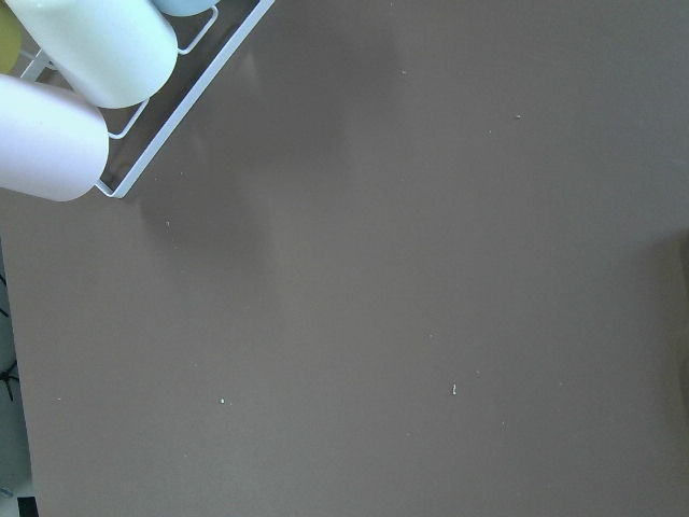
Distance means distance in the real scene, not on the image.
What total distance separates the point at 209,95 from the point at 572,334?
1.084ft

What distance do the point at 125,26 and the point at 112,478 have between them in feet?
1.168

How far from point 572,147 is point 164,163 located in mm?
313

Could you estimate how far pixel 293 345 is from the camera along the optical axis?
394 millimetres

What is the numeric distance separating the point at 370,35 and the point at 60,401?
15.62 inches

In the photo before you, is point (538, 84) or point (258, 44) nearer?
point (538, 84)

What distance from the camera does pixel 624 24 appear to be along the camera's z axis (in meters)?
0.348

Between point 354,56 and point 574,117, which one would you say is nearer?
point 574,117

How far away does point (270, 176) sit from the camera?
393 millimetres

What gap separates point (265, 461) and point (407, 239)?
21.0 cm

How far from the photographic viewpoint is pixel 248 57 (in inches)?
15.45

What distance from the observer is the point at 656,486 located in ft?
1.158

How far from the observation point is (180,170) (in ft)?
1.329

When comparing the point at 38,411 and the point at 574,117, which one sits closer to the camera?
the point at 574,117

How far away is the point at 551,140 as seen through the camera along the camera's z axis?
14.09 inches

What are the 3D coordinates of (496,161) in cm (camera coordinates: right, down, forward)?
(11.0, -7.3, 36.4)

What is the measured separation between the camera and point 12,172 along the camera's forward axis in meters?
0.286

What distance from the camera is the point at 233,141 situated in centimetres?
39.7

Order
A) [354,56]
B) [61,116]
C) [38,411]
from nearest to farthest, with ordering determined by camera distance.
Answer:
[61,116] < [354,56] < [38,411]

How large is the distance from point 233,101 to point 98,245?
16.5 cm

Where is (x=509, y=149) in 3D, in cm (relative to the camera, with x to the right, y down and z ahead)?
(11.9, -8.1, 36.3)

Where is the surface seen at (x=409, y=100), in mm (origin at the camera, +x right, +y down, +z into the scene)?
(48, -120, 373)

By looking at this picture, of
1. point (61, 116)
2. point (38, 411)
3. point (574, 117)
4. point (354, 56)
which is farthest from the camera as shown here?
point (38, 411)
